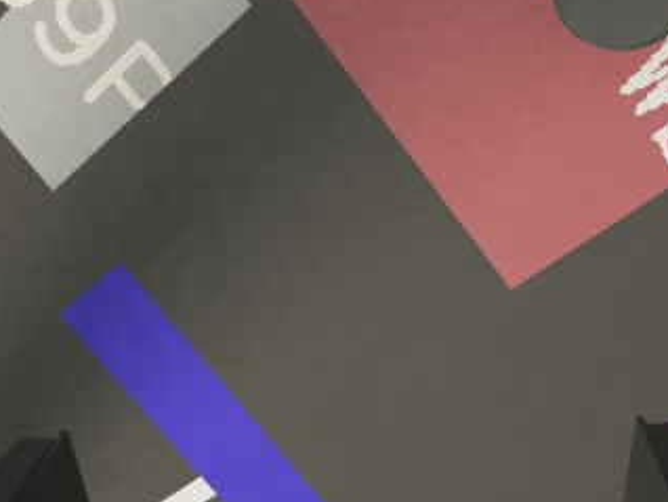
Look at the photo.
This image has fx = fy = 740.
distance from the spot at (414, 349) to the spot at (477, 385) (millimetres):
22
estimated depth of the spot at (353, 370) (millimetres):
236
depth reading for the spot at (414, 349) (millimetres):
228
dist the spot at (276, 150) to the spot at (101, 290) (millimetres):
79
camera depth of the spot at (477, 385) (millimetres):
226
